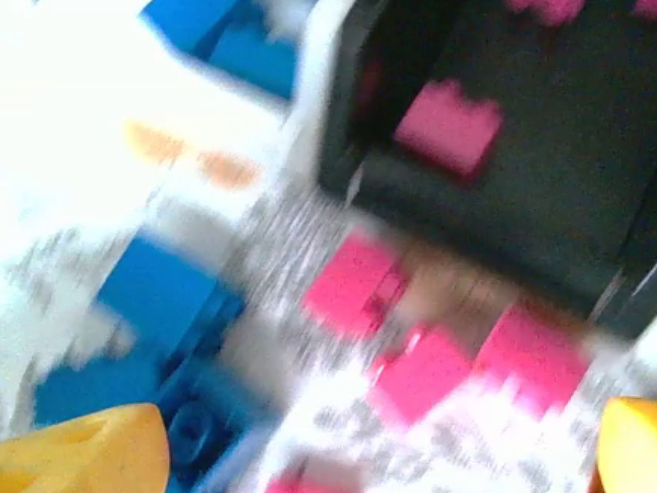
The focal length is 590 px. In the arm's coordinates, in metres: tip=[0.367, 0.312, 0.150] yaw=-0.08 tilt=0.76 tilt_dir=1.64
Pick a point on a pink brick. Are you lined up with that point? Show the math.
Pink brick: at (450, 127)
Going straight down, the gripper lands at: (425, 412)
Offset right in the image: about 0.013 m
Offset up in the image: about 0.095 m
Image right, in the arm's axes = (cos(yaw), sin(yaw)) = (cos(-0.08), sin(-0.08)) = (0.997, -0.080)
Image up, in the arm's axes = (-sin(yaw), cos(yaw)) = (0.080, 0.997)
Move = offset right * image right + offset up * image up = 0.013 * (0.997, -0.080) + 0.095 * (0.080, 0.997) = (0.021, 0.094) m
Target = tip + move = (0.367, 0.312) + (0.021, 0.094) = (0.388, 0.406) m
Length of the move = sqrt(0.021^2 + 0.094^2) = 0.096 m
Lined up (within 0.02 m)? 0.096 >= 0.02, so no
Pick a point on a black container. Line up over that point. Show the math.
Black container: at (624, 162)
Going straight down, the gripper lands at: (425, 412)
Offset right in the image: about 0.080 m
Offset up in the image: about 0.090 m
Image right, in the arm's axes = (cos(yaw), sin(yaw)) = (cos(-0.08), sin(-0.08)) = (0.997, -0.080)
Image up, in the arm's axes = (-sin(yaw), cos(yaw)) = (0.080, 0.997)
Move = offset right * image right + offset up * image up = 0.080 * (0.997, -0.080) + 0.090 * (0.080, 0.997) = (0.087, 0.083) m
Target = tip + move = (0.367, 0.312) + (0.087, 0.083) = (0.454, 0.395) m
Length of the move = sqrt(0.087^2 + 0.083^2) = 0.120 m
Lined up before moving (within 0.02 m)? 0.120 >= 0.02, so no
